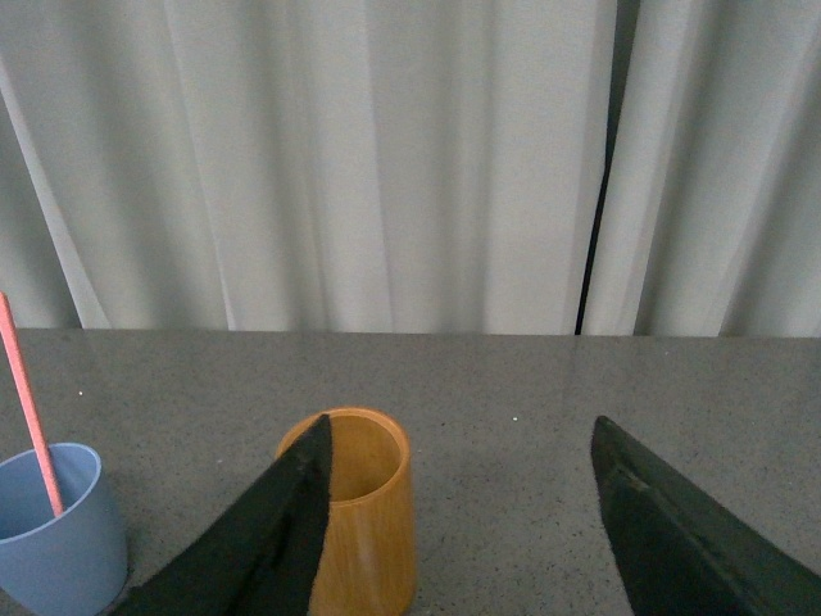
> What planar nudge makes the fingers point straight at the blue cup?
Move 8.5 inches to the left and 8.4 inches down.
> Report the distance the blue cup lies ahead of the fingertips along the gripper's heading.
About 4.4 inches along the axis.
